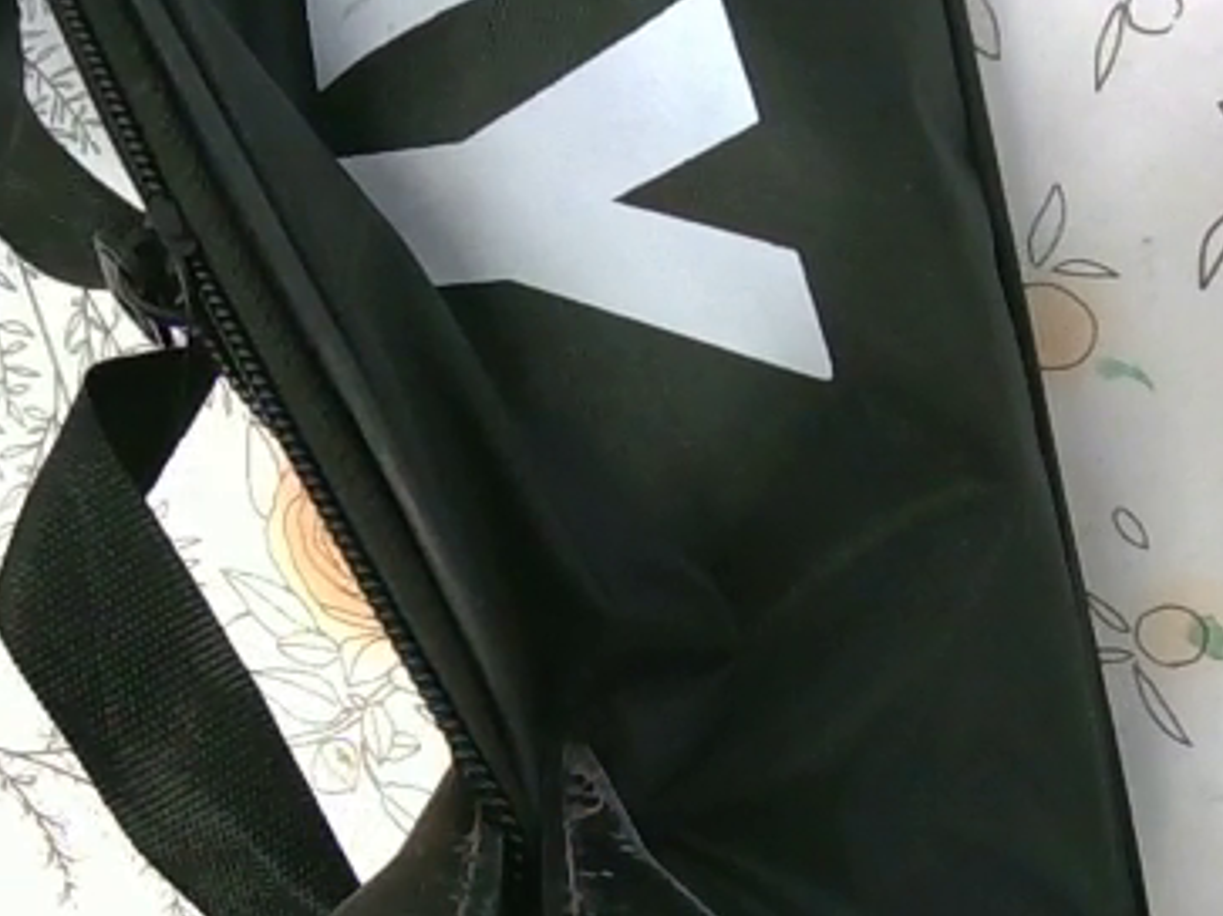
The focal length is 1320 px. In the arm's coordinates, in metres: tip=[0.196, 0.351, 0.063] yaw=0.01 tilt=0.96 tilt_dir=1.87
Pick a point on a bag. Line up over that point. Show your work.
Bag: pixel (547, 119)
Spot straight below the gripper: (646, 755)
Error right in the image: about 0.003 m
Error up in the image: about 0.077 m
Image right, in the arm's axes = (cos(yaw), sin(yaw)) = (cos(0.01), sin(0.01)) = (1.000, 0.010)
Image up, in the arm's axes = (-sin(yaw), cos(yaw)) = (-0.010, 1.000)
Move = error right * image right + error up * image up = 0.003 * (1.000, 0.010) + 0.077 * (-0.010, 1.000) = (0.002, 0.077) m
Goal = tip + move = (0.196, 0.351) + (0.002, 0.077) = (0.198, 0.428) m
Length of the move = sqrt(0.002^2 + 0.077^2) = 0.077 m
Lined up before moving (within 0.02 m)? 0.077 >= 0.02, so no
